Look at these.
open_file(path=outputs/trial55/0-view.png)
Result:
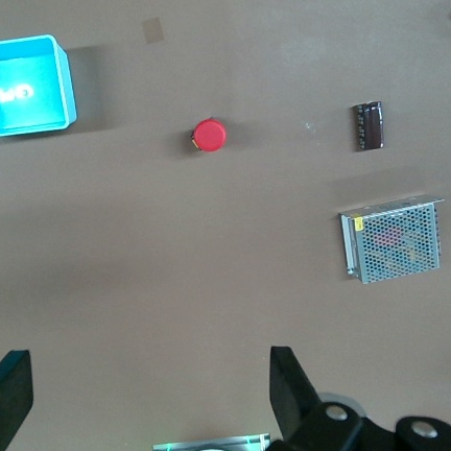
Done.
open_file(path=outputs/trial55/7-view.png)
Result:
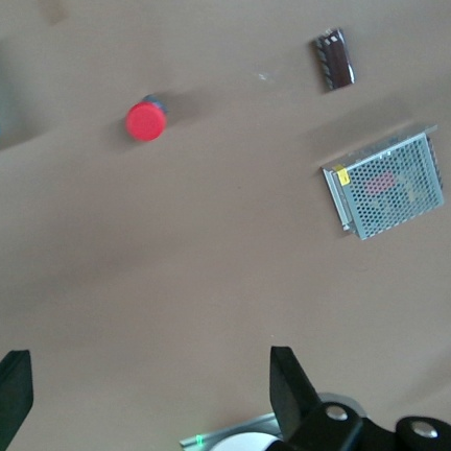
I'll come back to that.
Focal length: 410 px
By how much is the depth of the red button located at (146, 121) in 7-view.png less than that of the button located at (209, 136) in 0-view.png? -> 80 mm
